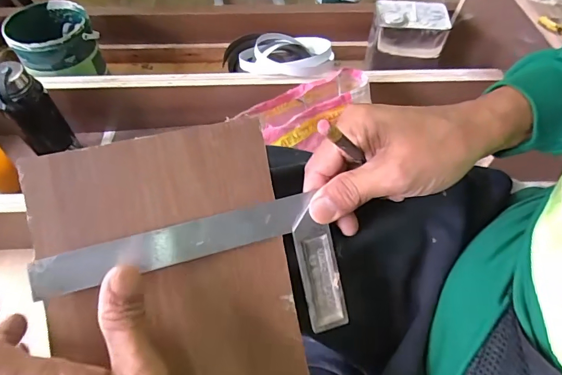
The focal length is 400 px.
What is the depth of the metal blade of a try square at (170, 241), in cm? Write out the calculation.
Opposite edges: (29, 282), (301, 214)
Physical span: about 19.5 cm
Apparent span = sqrt((301 - 29)^2 + (282 - 214)^2) = 280 px
Depth = focal length * physical span / apparent span = 400 * 19.5 / 280 = 27.9 cm
